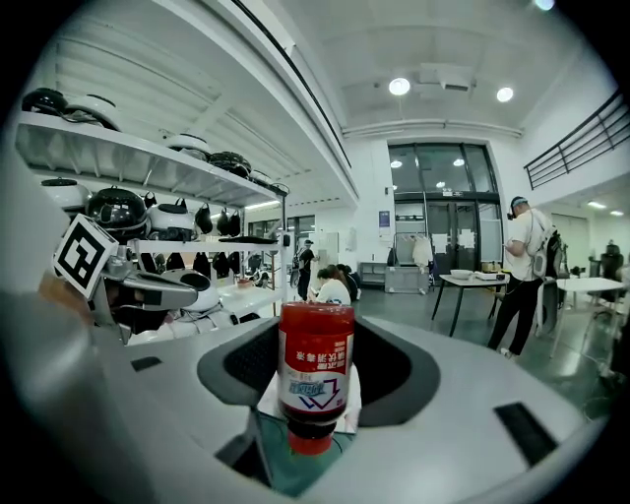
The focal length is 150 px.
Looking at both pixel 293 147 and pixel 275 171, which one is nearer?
pixel 293 147

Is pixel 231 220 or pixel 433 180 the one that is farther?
pixel 433 180

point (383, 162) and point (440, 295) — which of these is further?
point (383, 162)

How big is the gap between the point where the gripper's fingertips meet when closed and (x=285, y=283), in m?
1.251

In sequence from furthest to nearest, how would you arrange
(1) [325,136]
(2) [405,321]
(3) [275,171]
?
1. (3) [275,171]
2. (2) [405,321]
3. (1) [325,136]

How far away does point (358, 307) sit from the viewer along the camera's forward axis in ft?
8.854

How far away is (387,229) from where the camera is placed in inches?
153.65

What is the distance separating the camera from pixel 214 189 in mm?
949

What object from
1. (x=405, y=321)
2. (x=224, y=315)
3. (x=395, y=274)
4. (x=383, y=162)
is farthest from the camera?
(x=383, y=162)

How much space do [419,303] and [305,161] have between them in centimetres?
354.9

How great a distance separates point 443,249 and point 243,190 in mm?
4770

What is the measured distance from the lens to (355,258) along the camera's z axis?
13.454 feet

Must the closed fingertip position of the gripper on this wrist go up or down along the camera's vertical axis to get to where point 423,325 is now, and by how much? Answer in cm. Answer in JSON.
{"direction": "down", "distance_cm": 110.3}

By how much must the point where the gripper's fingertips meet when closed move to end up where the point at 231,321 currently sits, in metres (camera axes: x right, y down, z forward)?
(-0.483, 0.367, 0.627)

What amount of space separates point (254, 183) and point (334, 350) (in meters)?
1.112

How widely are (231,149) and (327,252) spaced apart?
3280 mm

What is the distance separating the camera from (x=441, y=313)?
6.653 ft

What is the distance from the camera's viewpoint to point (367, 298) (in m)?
3.158

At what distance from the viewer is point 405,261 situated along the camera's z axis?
375.5cm

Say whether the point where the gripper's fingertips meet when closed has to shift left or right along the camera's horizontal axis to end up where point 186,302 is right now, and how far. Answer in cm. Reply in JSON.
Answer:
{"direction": "left", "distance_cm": 16.3}

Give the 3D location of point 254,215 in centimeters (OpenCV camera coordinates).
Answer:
(-244.3, -128.4, 545.3)

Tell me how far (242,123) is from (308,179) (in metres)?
1.749

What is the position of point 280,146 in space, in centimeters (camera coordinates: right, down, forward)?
(-57.7, -157.6, 200.4)

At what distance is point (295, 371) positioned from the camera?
65 millimetres

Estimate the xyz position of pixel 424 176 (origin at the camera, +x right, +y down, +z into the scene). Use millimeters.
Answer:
(3203, -2136, 3634)

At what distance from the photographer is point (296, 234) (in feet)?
17.079

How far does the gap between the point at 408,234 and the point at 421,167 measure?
2.180 meters
